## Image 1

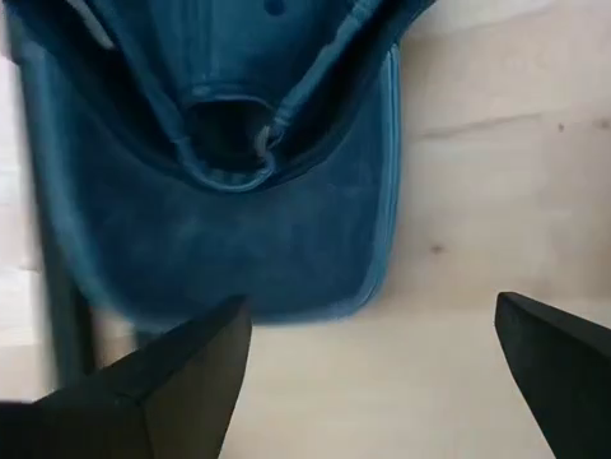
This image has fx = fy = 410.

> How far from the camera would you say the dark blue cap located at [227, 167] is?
20.6 cm
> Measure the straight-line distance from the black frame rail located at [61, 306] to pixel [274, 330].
12.9 cm
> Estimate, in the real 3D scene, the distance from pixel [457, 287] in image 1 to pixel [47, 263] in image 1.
23.8 cm
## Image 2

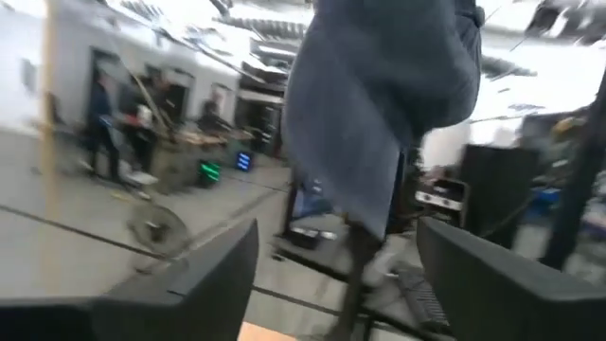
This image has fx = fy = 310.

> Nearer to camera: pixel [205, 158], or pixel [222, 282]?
pixel [222, 282]
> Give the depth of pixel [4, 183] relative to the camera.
360.8 cm
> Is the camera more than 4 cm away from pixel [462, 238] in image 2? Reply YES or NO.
YES
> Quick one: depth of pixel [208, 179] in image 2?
523.5 cm
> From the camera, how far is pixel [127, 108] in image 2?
421.7 cm
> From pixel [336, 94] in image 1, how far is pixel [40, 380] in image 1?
24.4 cm
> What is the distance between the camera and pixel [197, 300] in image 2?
6.2 cm
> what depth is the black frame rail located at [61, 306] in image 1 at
25.2 cm
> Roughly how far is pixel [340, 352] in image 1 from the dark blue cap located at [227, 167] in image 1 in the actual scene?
11.4 cm
